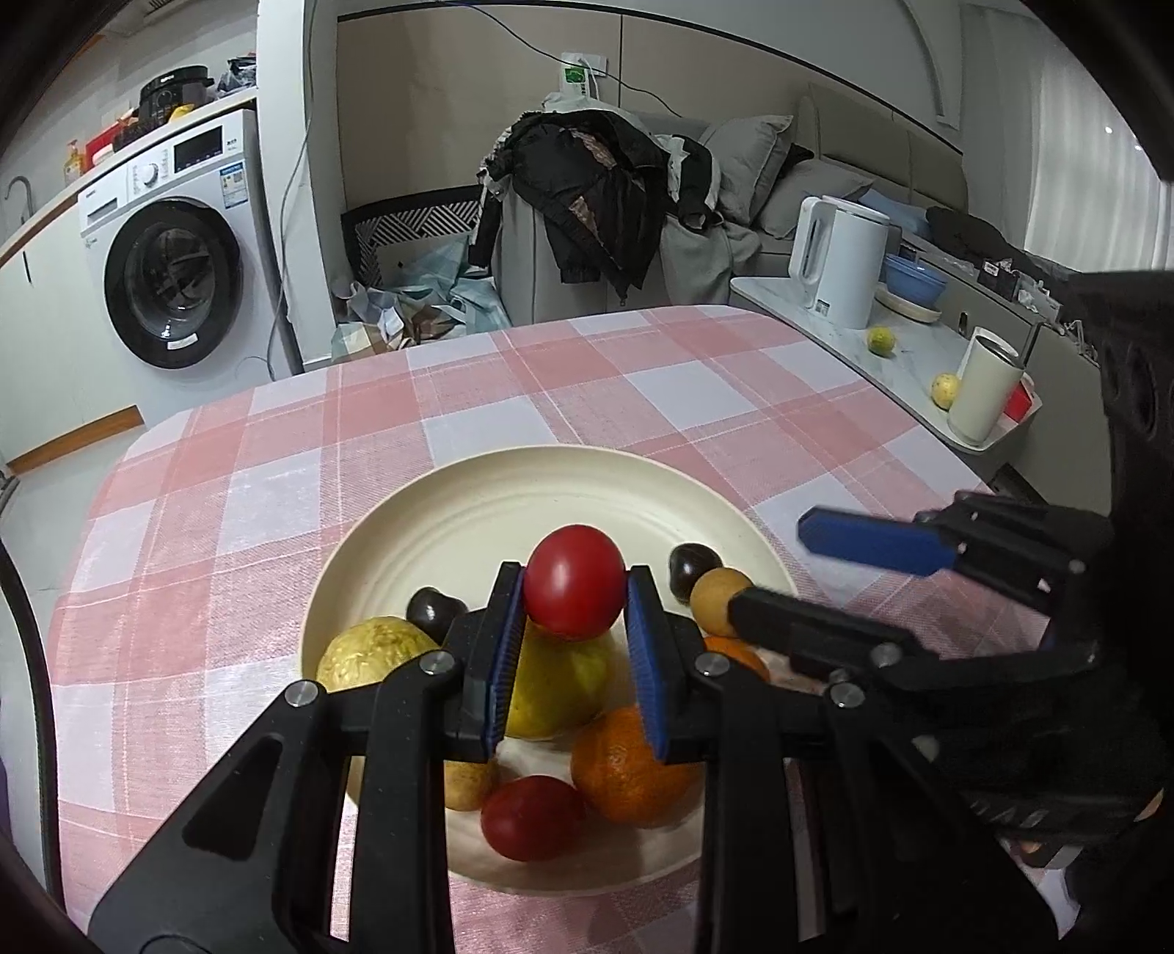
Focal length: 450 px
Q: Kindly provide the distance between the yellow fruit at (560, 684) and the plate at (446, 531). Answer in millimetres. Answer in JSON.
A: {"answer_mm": 107}
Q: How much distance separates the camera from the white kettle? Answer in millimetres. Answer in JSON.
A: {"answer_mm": 627}
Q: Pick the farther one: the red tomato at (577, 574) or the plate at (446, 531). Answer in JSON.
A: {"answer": "plate"}
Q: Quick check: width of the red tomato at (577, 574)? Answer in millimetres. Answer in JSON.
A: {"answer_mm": 26}
